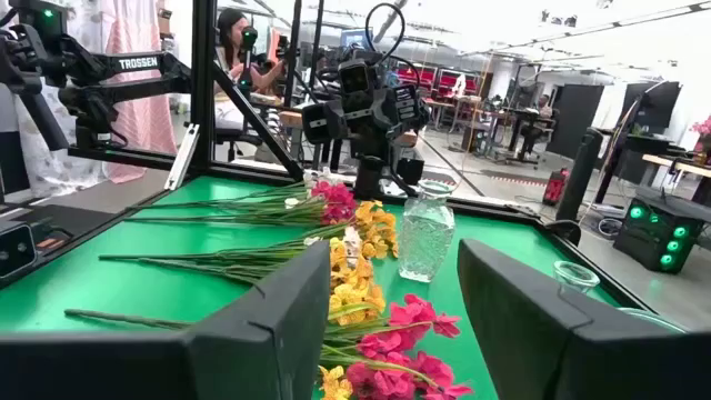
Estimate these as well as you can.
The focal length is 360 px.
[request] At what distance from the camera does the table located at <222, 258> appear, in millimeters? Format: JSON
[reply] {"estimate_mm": 446}
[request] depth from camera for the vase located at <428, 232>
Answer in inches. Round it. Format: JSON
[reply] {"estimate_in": 18}
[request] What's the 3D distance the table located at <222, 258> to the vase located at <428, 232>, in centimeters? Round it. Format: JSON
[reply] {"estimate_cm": 26}
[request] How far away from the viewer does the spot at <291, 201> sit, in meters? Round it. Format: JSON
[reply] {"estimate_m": 0.64}
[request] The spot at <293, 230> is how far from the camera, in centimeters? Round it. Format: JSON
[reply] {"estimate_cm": 57}
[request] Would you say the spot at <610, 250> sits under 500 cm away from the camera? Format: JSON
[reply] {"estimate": true}
